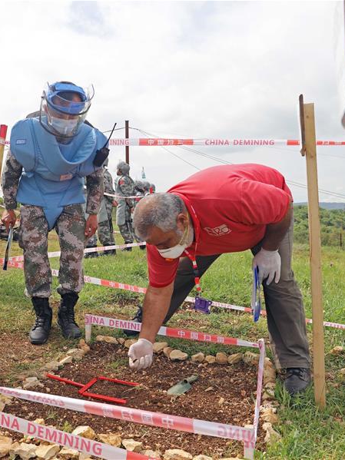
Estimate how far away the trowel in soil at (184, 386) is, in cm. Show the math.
Edge pixels: (168, 395), (199, 376)
True span: about 24.3 cm
Span in the image = sqrt((199 - 168)^2 + (395 - 376)^2) = 36 px
Focal length: about 420 px
Distance = focal length * true span / span in the image = 420 * 24.3 / 36 = 283.5 cm
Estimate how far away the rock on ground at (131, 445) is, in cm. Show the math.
Edge pixels: (121, 443), (143, 447)
True span: about 11.0 cm
Span in the image = sqrt((143 - 121)^2 + (447 - 443)^2) = 22 px
Distance = focal length * true span / span in the image = 420 * 11.0 / 22 = 210.0 cm
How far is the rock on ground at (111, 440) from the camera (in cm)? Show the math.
Edge pixels: (98, 435), (121, 441)
True span: about 12.0 cm
Span in the image = sqrt((121 - 98)^2 + (441 - 435)^2) = 24 px
Distance = focal length * true span / span in the image = 420 * 12.0 / 24 = 210.0 cm
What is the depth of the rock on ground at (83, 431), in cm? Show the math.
Edge pixels: (73, 430), (95, 436)
True span: about 11.7 cm
Span in the image = sqrt((95 - 73)^2 + (436 - 430)^2) = 23 px
Distance = focal length * true span / span in the image = 420 * 11.7 / 23 = 213.7 cm
